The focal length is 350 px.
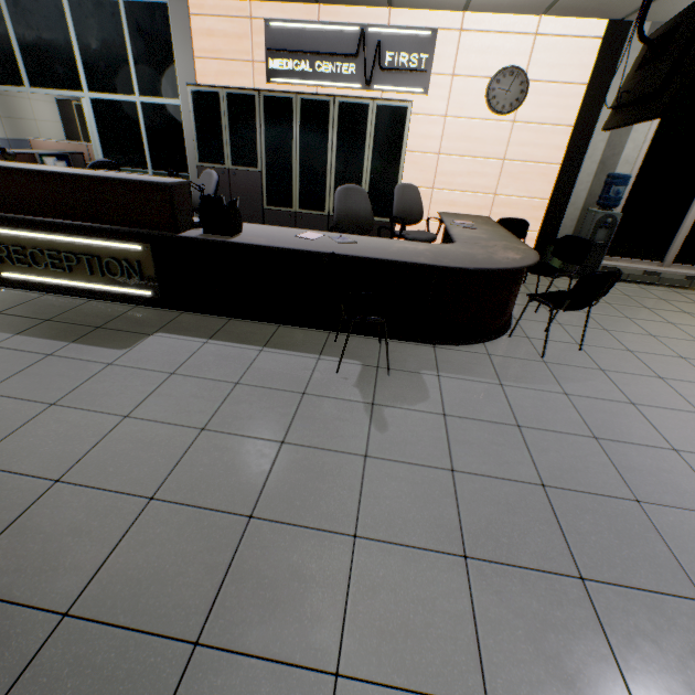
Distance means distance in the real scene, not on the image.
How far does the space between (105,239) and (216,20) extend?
4.26 metres

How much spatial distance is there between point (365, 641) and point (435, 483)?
833 millimetres

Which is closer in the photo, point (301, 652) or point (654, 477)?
point (301, 652)

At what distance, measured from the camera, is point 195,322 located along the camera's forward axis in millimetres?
3382

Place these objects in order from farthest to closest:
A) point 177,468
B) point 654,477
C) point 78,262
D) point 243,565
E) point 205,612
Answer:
point 78,262
point 654,477
point 177,468
point 243,565
point 205,612

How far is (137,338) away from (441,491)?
8.94 ft

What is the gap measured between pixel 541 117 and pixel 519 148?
17.8 inches

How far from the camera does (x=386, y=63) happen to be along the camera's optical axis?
5.07m

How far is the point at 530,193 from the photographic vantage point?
5667 mm

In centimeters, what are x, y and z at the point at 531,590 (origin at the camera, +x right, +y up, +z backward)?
(77, -102, -148)

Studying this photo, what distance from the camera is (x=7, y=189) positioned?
3.23 metres

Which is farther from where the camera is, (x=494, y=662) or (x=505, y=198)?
(x=505, y=198)

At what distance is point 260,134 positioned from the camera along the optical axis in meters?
5.34

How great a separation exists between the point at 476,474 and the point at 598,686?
915 mm

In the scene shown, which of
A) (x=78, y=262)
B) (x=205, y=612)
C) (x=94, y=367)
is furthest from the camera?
(x=78, y=262)

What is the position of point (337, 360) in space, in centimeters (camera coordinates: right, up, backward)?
(-9, -11, -298)

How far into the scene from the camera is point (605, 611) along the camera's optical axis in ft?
4.70

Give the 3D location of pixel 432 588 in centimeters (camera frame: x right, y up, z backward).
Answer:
(35, -100, -146)

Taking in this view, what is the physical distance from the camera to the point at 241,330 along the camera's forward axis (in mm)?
3316

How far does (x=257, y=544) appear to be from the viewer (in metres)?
1.56

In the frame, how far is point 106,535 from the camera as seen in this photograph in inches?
60.8

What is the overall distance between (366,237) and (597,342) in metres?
2.65

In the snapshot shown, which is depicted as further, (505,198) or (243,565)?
(505,198)
